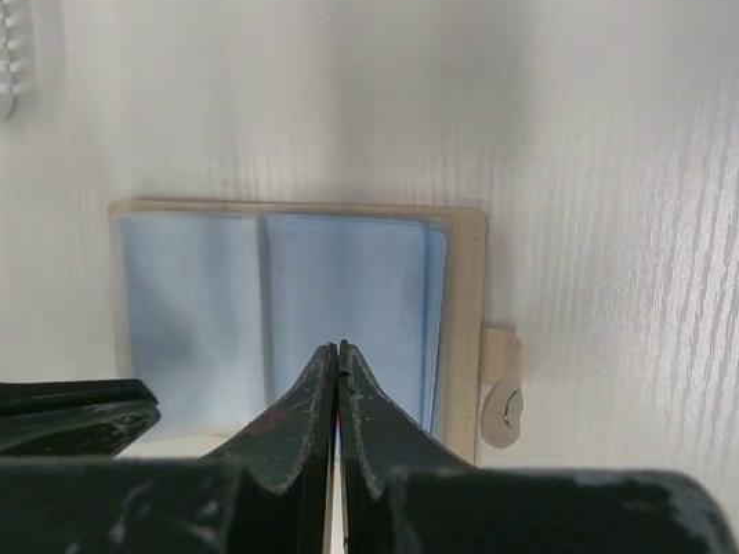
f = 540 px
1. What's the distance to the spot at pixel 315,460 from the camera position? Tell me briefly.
I'd estimate 7.4 centimeters.
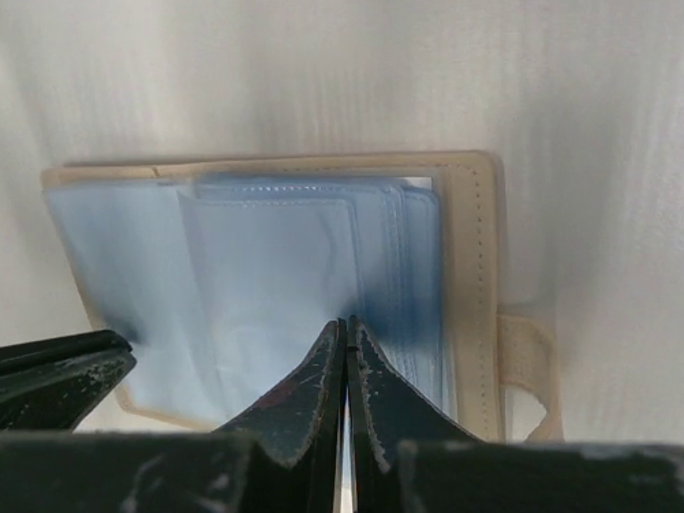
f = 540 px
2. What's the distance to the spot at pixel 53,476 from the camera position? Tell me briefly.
I'd estimate 3.2 centimeters.
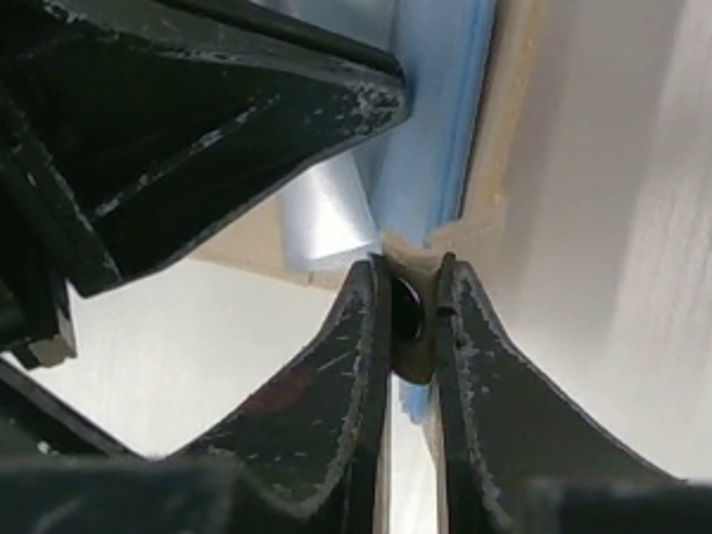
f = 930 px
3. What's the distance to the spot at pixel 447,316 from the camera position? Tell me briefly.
I'd estimate 11.7 centimeters.
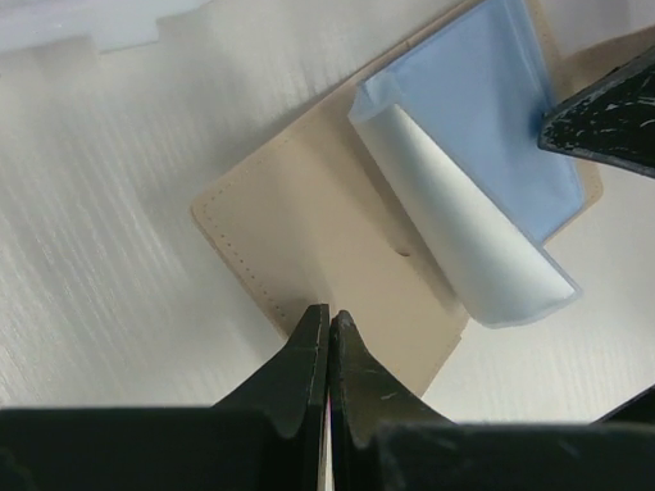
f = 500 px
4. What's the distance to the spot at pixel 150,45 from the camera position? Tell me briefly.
I'd estimate 15.1 centimeters.
